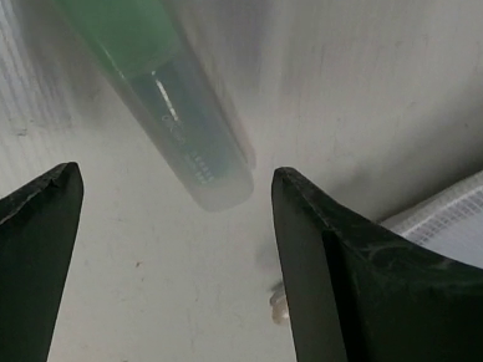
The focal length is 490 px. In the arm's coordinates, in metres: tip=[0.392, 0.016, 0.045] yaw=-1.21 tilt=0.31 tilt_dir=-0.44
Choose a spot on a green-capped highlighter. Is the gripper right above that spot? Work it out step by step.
Green-capped highlighter: at (130, 41)
Where the gripper would land: (165, 141)
Gap right in the picture ≈ -0.009 m
Gap up in the picture ≈ 0.041 m
Picture right, in the arm's axes = (cos(yaw), sin(yaw)) = (cos(-1.21), sin(-1.21)) = (0.353, -0.936)
Picture up, in the arm's axes = (-sin(yaw), cos(yaw)) = (0.936, 0.353)
Move = gap right · picture right + gap up · picture up = -0.009 · (0.353, -0.936) + 0.041 · (0.936, 0.353) = (0.035, 0.023) m
New position = tip + move = (0.392, 0.016) + (0.035, 0.023) = (0.427, 0.039) m
Distance to move = √(0.035² + 0.023²) = 0.042 m
Lined up (within 0.02 m)? 0.042 ≥ 0.02, so no
